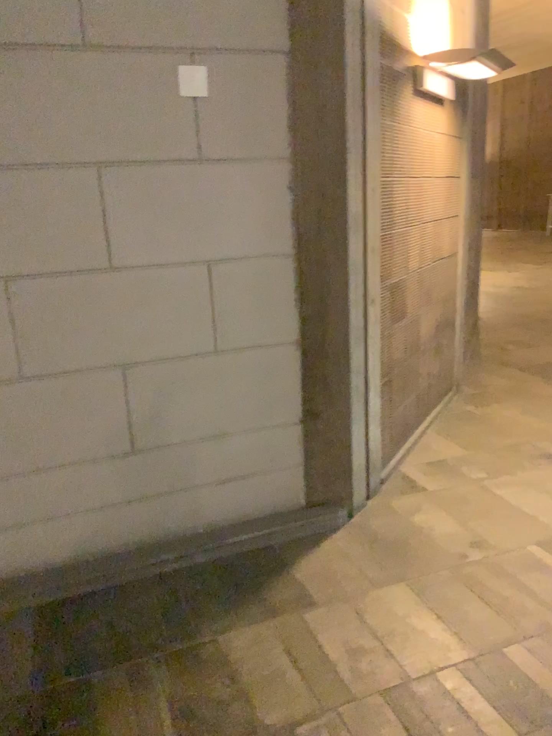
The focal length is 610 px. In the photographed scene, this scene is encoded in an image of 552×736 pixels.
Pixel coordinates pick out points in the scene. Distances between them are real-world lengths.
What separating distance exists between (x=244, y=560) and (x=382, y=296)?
4.63 feet

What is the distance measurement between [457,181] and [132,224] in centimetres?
267

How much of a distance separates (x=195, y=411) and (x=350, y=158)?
4.20 feet

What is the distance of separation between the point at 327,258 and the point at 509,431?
6.59 feet

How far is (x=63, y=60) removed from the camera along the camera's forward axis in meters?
2.21

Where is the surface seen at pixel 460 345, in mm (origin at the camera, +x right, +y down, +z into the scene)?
(1450, -117, 4785)

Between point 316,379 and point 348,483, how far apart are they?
53 centimetres

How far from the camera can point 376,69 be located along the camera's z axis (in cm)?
275

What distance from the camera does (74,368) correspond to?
2.49 meters

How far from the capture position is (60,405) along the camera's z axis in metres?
2.50

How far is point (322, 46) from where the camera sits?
8.01ft

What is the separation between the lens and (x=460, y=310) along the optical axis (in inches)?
183

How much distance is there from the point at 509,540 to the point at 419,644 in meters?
0.80

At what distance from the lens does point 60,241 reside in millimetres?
2354

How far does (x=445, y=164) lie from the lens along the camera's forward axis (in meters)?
3.96

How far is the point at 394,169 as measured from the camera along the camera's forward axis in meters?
3.07

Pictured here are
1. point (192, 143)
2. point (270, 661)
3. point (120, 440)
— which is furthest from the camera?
point (120, 440)

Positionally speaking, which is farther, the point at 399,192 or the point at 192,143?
the point at 399,192

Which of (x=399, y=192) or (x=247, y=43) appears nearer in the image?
(x=247, y=43)

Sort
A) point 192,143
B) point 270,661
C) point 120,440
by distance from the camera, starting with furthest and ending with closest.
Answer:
point 120,440
point 192,143
point 270,661

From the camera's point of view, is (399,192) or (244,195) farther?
(399,192)

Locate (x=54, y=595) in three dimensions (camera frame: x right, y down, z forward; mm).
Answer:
(-876, 936, 2432)

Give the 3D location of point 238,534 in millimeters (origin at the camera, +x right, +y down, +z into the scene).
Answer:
(-164, 794, 2777)
